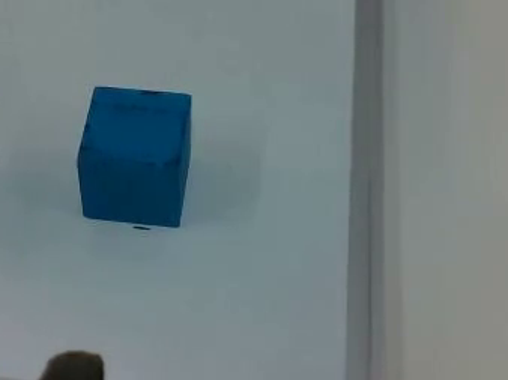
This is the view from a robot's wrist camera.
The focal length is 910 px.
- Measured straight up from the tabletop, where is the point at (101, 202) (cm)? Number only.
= 2.1
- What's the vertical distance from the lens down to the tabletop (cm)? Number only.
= 38.5
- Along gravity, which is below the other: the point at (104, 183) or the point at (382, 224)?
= point at (382, 224)
